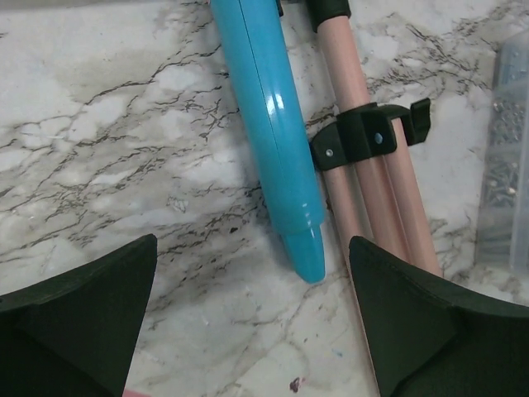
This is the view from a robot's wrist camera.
**Question:** find the forward offset of the black clamp at (360, 136) from the fingertips along the approach axis
Give it in mm. Just the number.
**Answer:** 67

**Question:** Could you work out how far sideways the hand must move to line up with the black clamp at (360, 136), in mm? Just the number. Positive means right.
**Answer:** 60

**Question:** distance left right from fingers to the blue tube at (249, 24), in mm? Just the number. Positive means right.
**Answer:** -2

**Question:** if the hand moves 70 millimetres straight ahead, does it still fall short of the blue tube at (249, 24)
Answer yes or no.
**Answer:** yes

